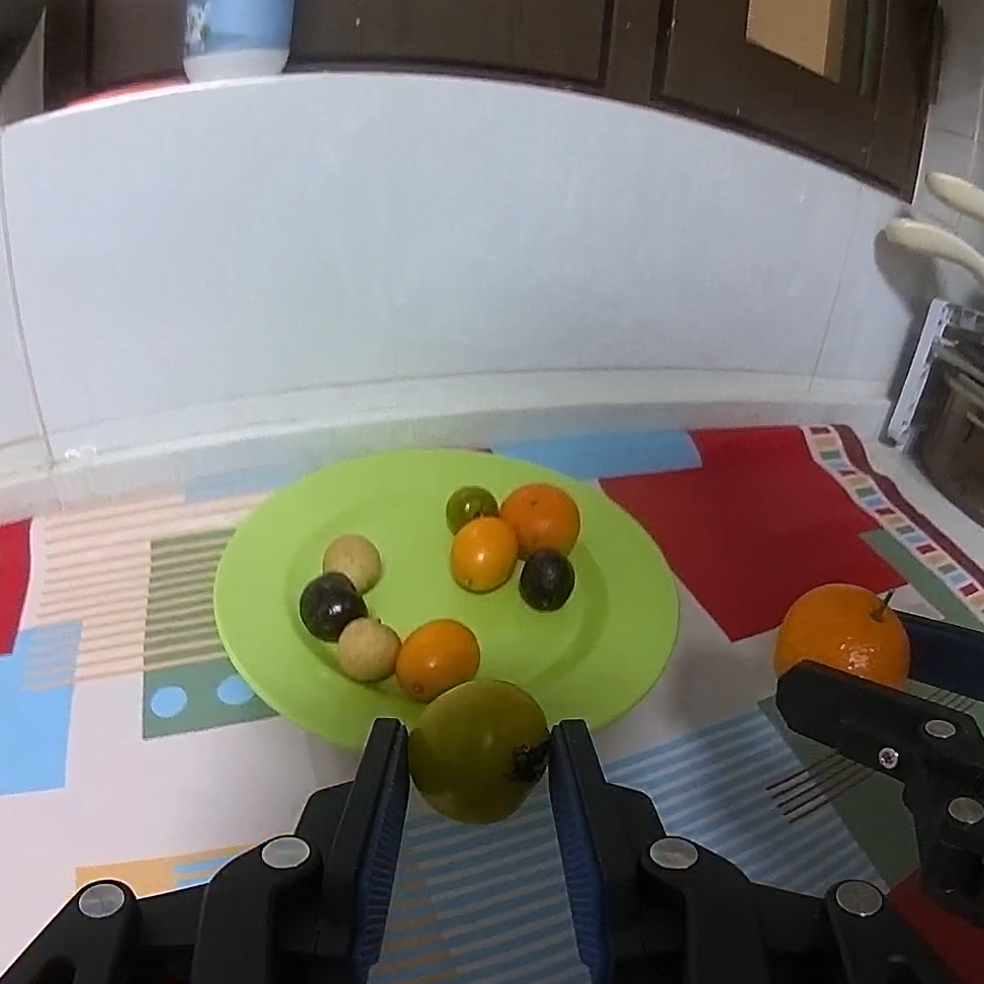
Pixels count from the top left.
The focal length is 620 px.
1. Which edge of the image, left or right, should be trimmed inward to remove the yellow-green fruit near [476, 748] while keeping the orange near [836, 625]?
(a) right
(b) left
b
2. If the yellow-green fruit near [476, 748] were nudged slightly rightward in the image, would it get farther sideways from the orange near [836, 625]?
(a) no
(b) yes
a
